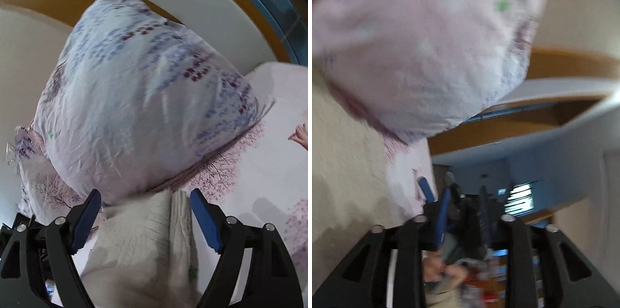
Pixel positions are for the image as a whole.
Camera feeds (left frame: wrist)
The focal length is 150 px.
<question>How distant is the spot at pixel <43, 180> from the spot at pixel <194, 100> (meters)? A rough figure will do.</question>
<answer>Around 0.43 m.</answer>
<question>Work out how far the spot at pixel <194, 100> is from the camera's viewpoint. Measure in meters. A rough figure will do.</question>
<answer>Around 0.18 m.</answer>
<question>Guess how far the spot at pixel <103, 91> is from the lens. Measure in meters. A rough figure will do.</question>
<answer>Around 0.18 m.</answer>
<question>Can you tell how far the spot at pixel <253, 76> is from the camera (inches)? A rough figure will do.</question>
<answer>Around 9 in.</answer>
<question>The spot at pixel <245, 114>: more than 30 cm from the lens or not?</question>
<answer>No.</answer>
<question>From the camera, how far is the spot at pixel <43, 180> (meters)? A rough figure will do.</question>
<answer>Around 0.34 m.</answer>
